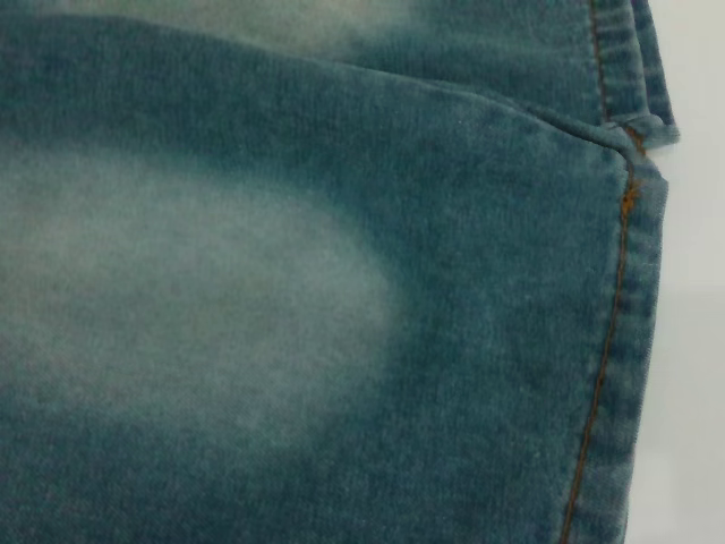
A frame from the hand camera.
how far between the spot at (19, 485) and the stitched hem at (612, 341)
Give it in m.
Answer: 0.185 metres
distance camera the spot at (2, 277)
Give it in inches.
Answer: 9.0 inches
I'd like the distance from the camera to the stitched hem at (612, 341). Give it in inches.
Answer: 8.6 inches
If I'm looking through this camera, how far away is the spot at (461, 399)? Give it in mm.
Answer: 213 millimetres
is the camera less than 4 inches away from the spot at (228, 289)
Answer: no
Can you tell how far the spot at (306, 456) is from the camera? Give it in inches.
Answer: 8.1 inches
